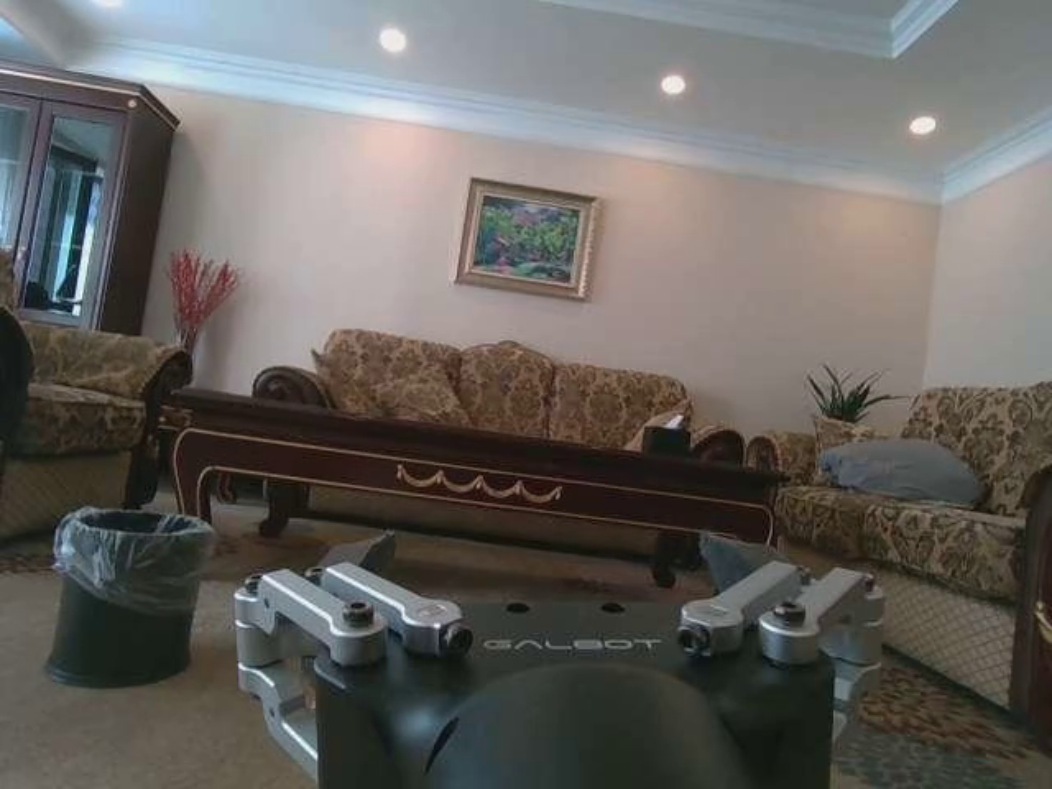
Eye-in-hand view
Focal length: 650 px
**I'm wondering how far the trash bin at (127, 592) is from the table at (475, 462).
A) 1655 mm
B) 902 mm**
B

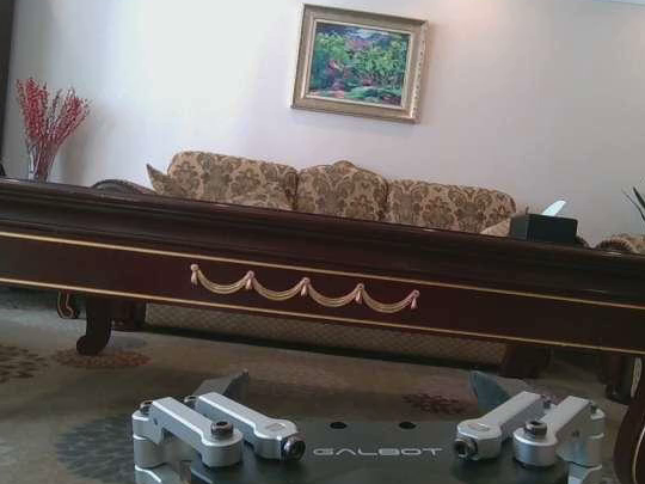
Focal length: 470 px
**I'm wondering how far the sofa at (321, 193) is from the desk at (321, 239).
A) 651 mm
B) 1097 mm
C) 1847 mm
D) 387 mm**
C

